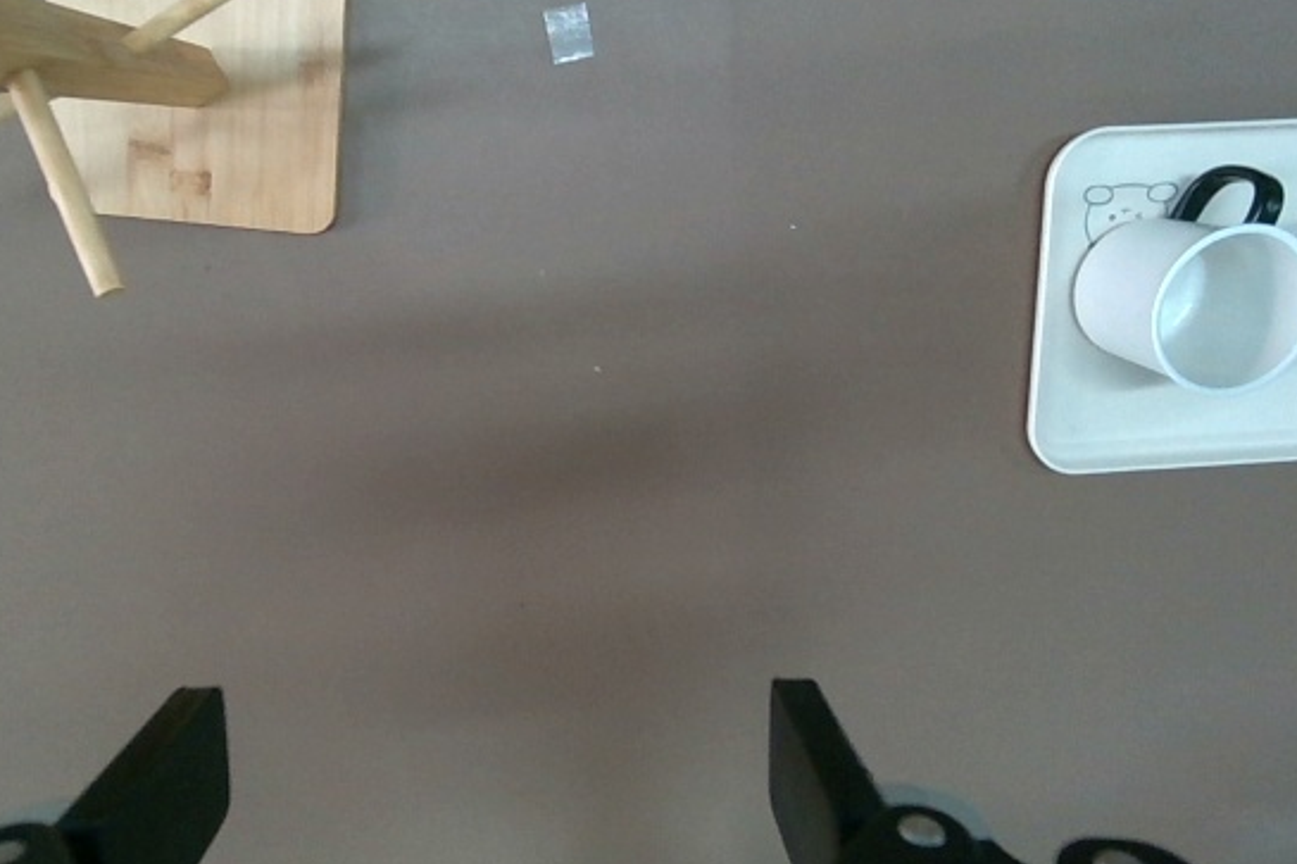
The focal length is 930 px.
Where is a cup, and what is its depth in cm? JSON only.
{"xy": [1207, 308], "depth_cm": 57.8}
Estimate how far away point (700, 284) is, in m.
0.561
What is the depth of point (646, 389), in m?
0.575
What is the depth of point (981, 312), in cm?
57.5
